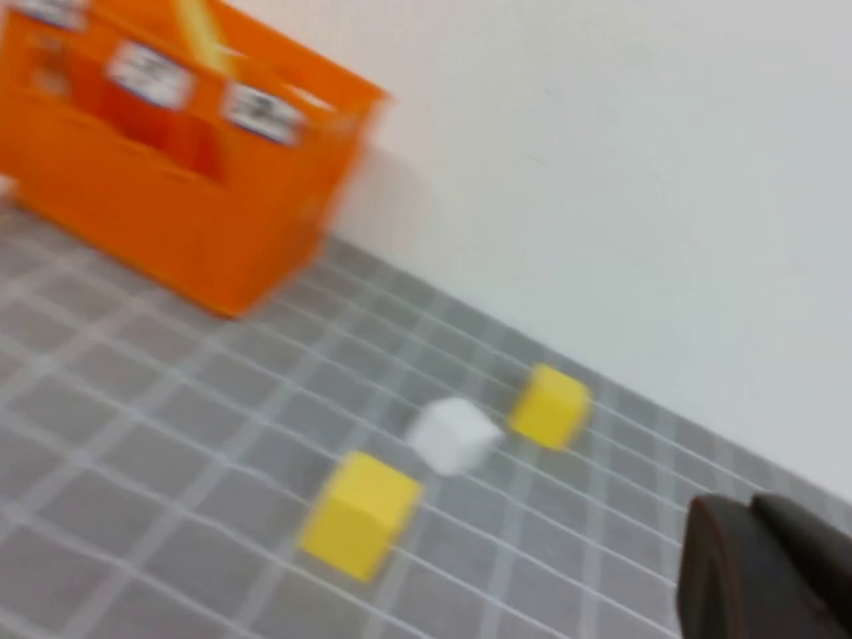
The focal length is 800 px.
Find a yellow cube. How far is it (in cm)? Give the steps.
Location: (362, 511)
Edges: (333, 564), (386, 466)
Apparent size = √((386 − 333)² + (564 − 466)²) = 111 px
Real size ≈ 4.8 cm
Depth = focal length × real size / apparent size = 800 × 4.8 / 111 = 34.6 cm
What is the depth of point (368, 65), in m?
0.587
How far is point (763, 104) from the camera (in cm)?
54.0
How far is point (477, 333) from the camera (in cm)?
60.4
